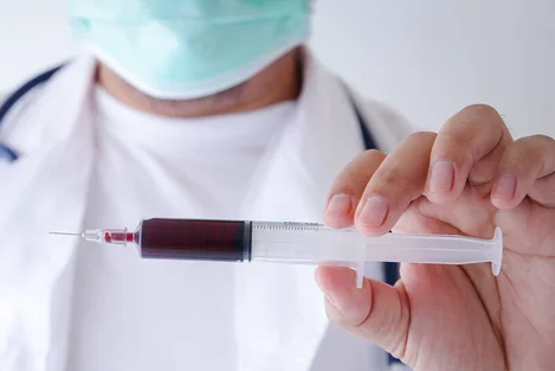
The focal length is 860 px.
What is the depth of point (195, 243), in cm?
37.2
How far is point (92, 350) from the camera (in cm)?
46.9
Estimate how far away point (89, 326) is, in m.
0.470
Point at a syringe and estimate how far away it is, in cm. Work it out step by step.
Pixel: (295, 244)
Edges: (82, 234), (501, 251)
Size in pixels = √((501 - 82)² + (251 - 234)²) = 419 px
True size ≈ 18.1 cm
Depth = focal length · true size / size in pixels = 860 · 18.1 / 419 = 37.2 cm
